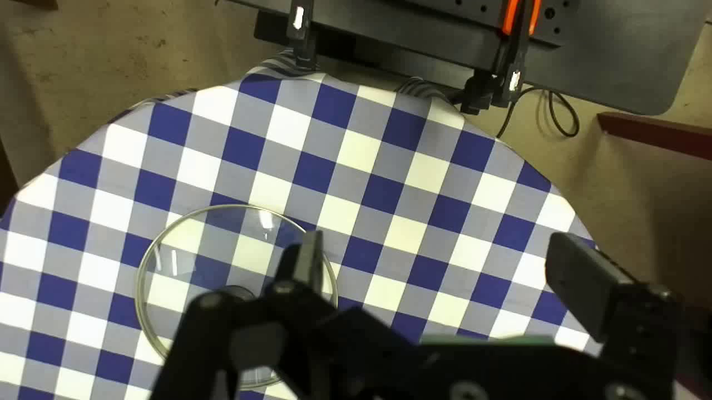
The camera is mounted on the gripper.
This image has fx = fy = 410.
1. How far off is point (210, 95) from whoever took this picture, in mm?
464 mm
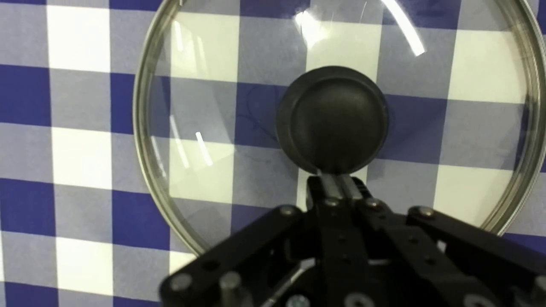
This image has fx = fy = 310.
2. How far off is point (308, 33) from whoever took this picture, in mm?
195 mm
